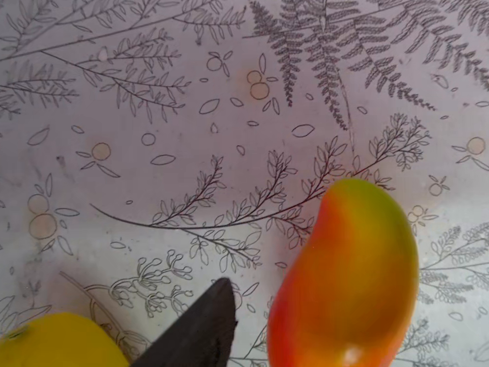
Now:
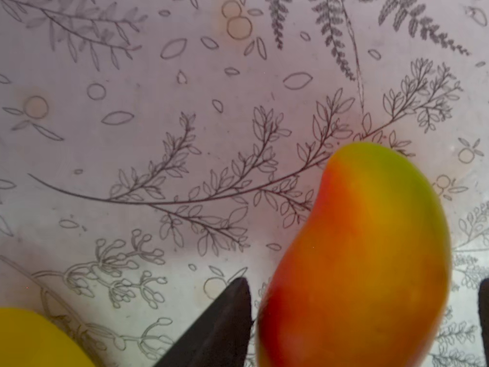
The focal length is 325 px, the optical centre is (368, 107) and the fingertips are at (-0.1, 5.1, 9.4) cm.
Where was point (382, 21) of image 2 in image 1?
[368, 85]
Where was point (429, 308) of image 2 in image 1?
[401, 316]
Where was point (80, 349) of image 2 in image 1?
[121, 352]
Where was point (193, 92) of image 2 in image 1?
[222, 139]
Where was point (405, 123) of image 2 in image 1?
[386, 163]
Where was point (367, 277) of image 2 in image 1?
[351, 289]
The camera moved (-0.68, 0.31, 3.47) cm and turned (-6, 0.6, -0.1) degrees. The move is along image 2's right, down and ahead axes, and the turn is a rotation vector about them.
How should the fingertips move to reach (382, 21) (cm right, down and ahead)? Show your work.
Match in image 1: (368, 85)
Lens distortion: small, but non-square pixels can throw off triangulation
Estimated depth ≈ 11.6 cm
Right of the camera ≈ 0.5 cm
Down from the camera ≈ -2.9 cm
Offset = (right, down, depth) - fingertips = (0.5, -2.9, 11.6) - (-0.1, 5.1, 9.4) = (0.6, -8.0, 2.2) cm
Would closing now pinch that exact spot? no
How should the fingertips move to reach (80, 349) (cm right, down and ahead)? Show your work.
Match in image 1: (121, 352)
Lens distortion: small
Corrected for the turn = (121, 352) rotated by (6, -0.6, 0.1) degrees = (132, 304)
Shift in x = 132 - 80 = 52 px
Pixels from centre = 132 - 368 = -236 px
Depth = (focal length * move right - pixels from centre * move ahead) / shift = (325 * (-0.68) - (-236) * 3.47) / 52 = (-221 - (-818.92)) / 52 = 597.92 / 52 = 11.5 cm
Right of the camera ≈ -10.2 cm
Down from the camera ≈ 8.0 cm
Offset = (right, down, depth) - fingertips = (-10.2, 8.0, 11.5) - (-0.1, 5.1, 9.4) = (-10.1, 2.9, 2.1) cm
Would closing now pinch that exact spot? no
